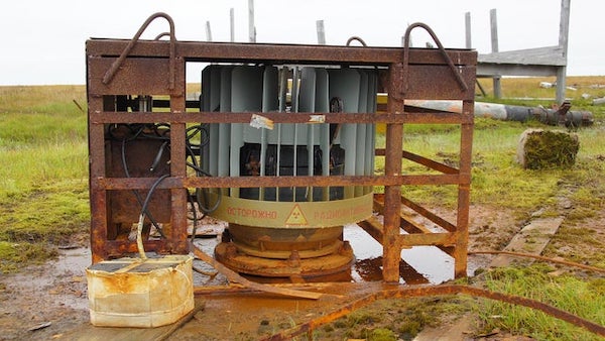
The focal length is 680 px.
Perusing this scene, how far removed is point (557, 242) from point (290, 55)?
305cm

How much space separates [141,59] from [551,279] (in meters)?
2.92

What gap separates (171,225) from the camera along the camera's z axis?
427 cm

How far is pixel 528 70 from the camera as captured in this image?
647 inches

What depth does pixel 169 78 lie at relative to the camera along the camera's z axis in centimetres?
403

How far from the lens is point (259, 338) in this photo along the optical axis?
3.63 m

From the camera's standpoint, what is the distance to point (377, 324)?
379 cm

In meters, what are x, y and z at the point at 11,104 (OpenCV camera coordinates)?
(-9.76, -2.22, 22.77)

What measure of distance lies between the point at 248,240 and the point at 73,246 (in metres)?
1.93

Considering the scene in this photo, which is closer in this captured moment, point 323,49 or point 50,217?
point 323,49

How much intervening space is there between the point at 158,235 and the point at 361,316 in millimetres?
3133

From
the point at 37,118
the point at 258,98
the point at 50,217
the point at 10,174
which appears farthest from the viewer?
the point at 37,118

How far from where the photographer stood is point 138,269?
11.7 ft

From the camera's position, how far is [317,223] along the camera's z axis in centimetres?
459

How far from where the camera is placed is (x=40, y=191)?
8.20 meters

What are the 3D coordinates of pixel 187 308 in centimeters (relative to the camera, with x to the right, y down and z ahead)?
(-65, 78, 384)

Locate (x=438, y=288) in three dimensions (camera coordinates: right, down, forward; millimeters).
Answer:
(746, 646, 3734)

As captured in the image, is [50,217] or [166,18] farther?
[50,217]

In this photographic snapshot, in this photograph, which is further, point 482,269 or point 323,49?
point 482,269

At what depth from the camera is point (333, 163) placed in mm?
4828

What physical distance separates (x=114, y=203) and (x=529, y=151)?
21.4ft

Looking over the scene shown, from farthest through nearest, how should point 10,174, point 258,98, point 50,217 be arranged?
point 10,174 > point 50,217 > point 258,98

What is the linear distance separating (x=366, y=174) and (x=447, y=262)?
125 cm
